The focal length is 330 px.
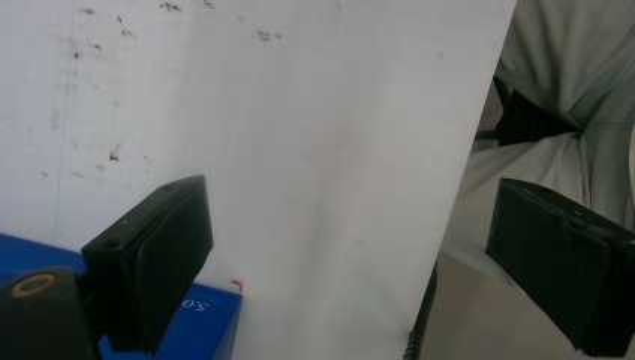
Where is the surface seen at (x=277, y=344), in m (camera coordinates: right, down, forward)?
(-0.033, 0.134, 0.265)

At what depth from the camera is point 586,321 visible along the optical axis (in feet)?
0.21

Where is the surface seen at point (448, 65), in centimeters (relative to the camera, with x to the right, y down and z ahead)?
(9.1, -8.1, 22.7)

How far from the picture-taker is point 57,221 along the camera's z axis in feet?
0.83

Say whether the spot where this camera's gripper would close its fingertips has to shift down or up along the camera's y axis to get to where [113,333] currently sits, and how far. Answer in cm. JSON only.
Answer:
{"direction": "down", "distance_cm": 2.3}

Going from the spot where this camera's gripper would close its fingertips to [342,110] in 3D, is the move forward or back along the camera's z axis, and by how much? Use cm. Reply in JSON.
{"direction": "forward", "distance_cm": 12.0}

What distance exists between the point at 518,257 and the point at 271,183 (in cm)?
18.3

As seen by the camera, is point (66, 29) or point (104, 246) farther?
point (66, 29)

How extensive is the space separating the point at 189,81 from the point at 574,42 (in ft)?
1.28

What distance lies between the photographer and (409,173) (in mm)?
239

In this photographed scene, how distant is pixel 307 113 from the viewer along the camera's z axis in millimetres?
235

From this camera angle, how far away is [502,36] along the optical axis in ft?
0.73

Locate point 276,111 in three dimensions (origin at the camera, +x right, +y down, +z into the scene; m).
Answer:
(-0.030, -0.049, 0.235)

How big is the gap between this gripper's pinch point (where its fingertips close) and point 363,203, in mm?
133

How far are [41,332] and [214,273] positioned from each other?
21.5 cm

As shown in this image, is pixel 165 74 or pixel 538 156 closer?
pixel 165 74

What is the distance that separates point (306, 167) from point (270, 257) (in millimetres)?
76

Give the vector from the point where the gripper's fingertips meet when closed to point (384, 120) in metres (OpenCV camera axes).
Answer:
(0.038, -0.050, 0.120)

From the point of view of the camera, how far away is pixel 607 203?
0.35 meters

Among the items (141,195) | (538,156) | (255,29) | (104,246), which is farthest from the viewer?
(538,156)

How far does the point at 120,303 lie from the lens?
0.06 metres

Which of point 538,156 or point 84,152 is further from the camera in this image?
point 538,156

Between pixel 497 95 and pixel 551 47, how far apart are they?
45.4 cm

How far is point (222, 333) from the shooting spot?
8.52 inches

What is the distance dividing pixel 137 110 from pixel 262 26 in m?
0.11

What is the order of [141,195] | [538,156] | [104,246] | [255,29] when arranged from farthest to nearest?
1. [538,156]
2. [141,195]
3. [255,29]
4. [104,246]

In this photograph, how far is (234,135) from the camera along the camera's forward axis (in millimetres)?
239
